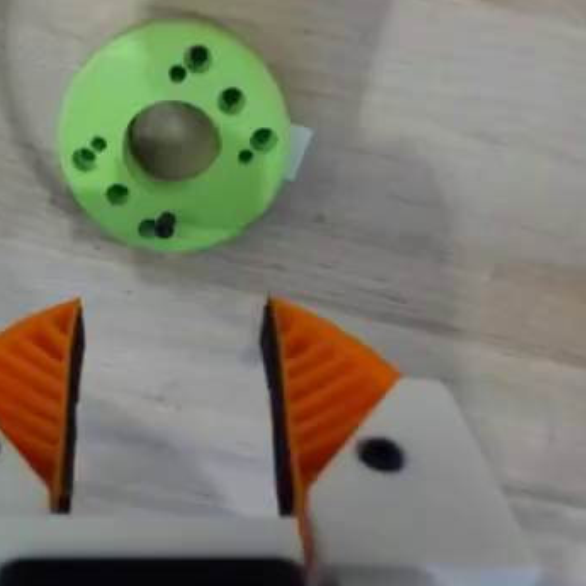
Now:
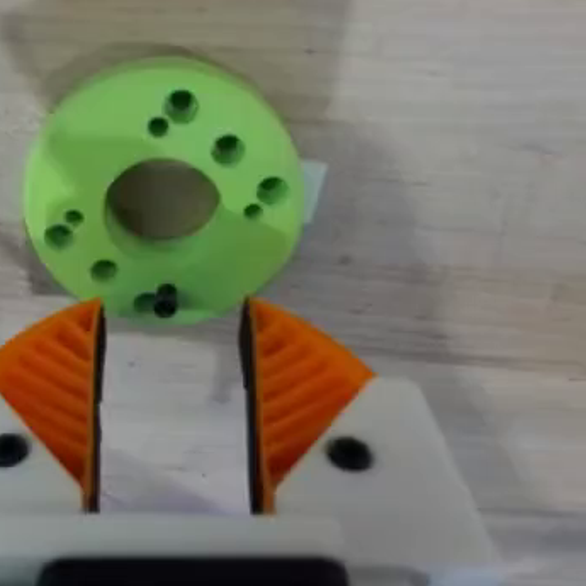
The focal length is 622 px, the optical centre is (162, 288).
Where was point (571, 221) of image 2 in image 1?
[513, 206]
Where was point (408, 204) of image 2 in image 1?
[377, 174]
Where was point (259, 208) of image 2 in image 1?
[251, 154]
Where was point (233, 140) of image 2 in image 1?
[237, 93]
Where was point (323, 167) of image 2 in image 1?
[309, 132]
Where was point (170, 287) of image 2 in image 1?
[170, 216]
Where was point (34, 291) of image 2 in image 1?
[54, 213]
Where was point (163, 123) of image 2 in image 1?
[182, 71]
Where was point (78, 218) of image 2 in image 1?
[102, 145]
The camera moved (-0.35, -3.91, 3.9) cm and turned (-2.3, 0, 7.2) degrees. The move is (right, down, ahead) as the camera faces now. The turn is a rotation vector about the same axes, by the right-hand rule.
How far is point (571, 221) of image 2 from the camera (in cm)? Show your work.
Same point in image 1: (513, 206)
Lens distortion: small
With the camera's turn undone = (513, 206) rotated by (2.3, 0, -7.2) degrees = (501, 137)
Shift in y = 137 − 221 = -84 px
Pixels from centre = 137 − 288 = -151 px
Depth = (focal length × move down − pixels from centre × move ahead) ÷ shift = (622 × (-3.91) − (-151) × 3.9) ÷ (-84) = (-2432.02 − (-588.9)) ÷ (-84) = -1843.12 ÷ (-84) = 21.9 cm
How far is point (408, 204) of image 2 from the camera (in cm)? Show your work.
Same point in image 1: (377, 174)
Lens distortion: small
With the camera's turn undone = (377, 174) rotated by (2.3, 0, -7.2) degrees = (361, 122)
Shift in y = 122 − 204 = -82 px
Pixels from centre = 122 − 288 = -166 px
Depth = (focal length × move down − pixels from centre × move ahead) ÷ shift = (622 × (-3.91) − (-166) × 3.9) ÷ (-82) = (-2432.02 − (-647.4)) ÷ (-82) = -1784.62 ÷ (-82) = 21.8 cm
